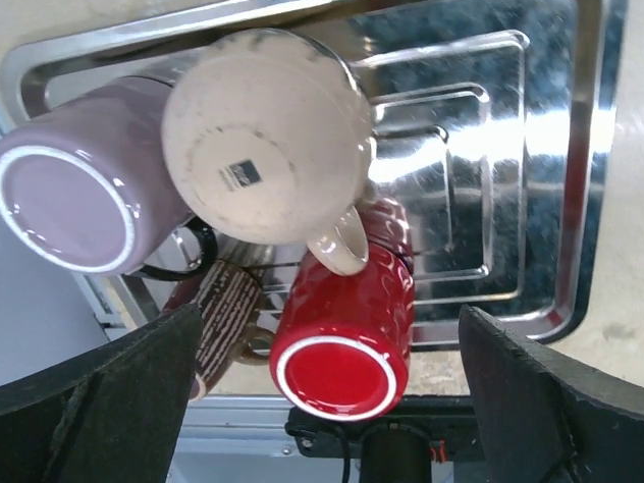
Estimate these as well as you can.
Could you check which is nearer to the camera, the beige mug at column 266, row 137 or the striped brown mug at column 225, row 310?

The beige mug

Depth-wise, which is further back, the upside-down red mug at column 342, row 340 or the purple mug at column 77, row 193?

The upside-down red mug

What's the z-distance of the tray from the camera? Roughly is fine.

10 inches

